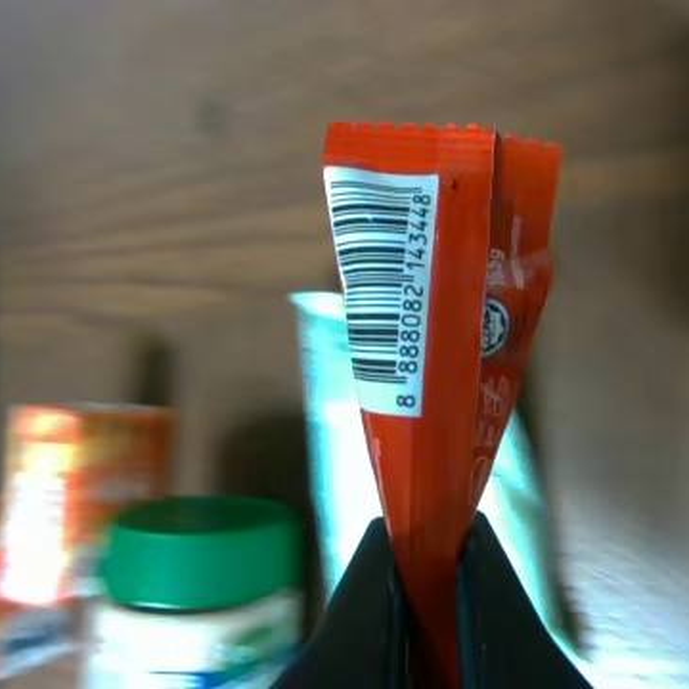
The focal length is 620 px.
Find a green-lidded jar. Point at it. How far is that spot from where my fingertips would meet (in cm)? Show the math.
Where the fingertips would meet: pixel (417, 569), depth ≈ 9.5 cm
Green-lidded jar: pixel (198, 611), depth ≈ 18.9 cm
Ahead = object depth − fingertip depth = 18.9 − 9.5 = 9.4 cm
Right of the fingertips ≈ -6.7 cm
Down from the fingertips ≈ 4.8 cm
Straight-line distance = √(ahead² + right² + down²) = √(9.4² + (-6.7)² + 4.8²) = 12.5 cm
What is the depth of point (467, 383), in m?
0.077
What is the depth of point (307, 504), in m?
0.243
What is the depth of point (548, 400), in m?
0.206
